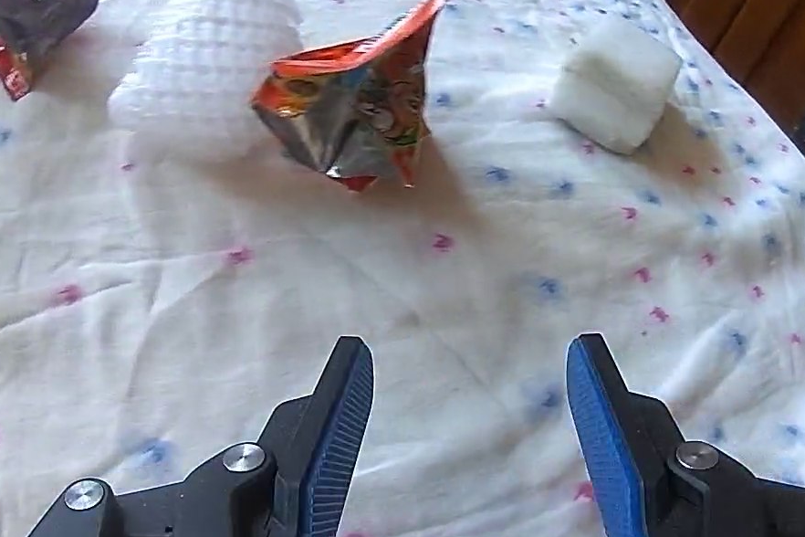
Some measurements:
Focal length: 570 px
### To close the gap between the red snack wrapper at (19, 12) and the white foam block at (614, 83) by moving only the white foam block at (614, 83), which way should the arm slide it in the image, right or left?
left

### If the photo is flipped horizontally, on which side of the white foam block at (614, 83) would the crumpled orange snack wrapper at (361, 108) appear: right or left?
right

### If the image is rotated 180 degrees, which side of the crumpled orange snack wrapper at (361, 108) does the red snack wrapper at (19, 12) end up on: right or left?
right

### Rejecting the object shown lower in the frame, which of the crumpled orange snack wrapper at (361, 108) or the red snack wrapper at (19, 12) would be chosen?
the red snack wrapper

